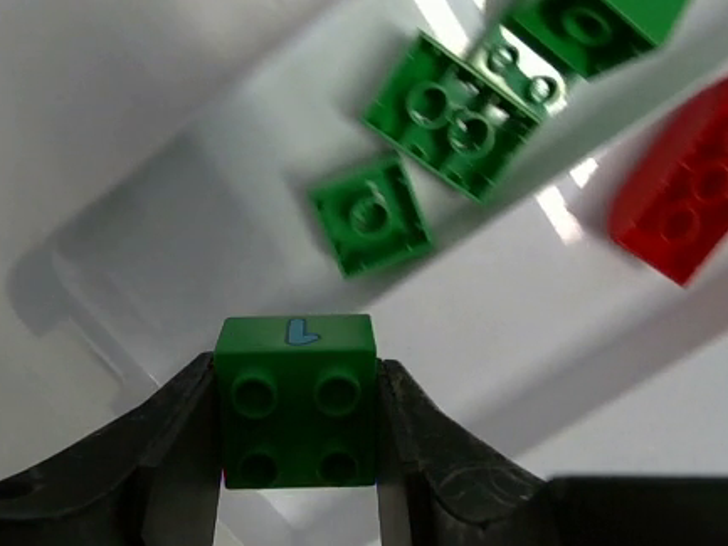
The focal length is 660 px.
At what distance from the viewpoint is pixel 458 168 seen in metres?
0.219

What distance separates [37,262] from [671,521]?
24.1cm

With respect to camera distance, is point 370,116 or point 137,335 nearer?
point 370,116

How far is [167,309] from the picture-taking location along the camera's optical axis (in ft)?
0.797

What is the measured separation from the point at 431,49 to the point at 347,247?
0.222ft

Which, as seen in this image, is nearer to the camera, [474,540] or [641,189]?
[474,540]

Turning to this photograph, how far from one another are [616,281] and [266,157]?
13.6cm

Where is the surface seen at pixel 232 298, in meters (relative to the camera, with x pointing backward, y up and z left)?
(-0.243, -0.009, 0.049)

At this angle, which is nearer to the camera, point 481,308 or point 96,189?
point 96,189

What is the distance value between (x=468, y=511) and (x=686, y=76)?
0.187 m

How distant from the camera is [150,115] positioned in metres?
0.220

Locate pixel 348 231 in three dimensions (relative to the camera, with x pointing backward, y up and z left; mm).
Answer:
(-222, 14, 5)

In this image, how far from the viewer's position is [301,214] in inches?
9.23

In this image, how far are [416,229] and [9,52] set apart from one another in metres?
0.145

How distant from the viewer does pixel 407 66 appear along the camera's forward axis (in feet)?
0.669

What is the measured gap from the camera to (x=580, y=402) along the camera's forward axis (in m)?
0.249

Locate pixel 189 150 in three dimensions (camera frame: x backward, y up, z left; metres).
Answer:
(-0.224, 0.042, 0.060)

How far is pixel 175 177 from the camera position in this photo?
0.227 m

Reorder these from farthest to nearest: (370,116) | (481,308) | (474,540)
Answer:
(481,308) → (370,116) → (474,540)

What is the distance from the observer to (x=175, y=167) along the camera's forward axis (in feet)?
0.740

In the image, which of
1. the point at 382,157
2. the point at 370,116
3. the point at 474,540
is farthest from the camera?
the point at 382,157

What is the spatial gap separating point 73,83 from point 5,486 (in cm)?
17.5

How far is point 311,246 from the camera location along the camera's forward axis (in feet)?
0.783
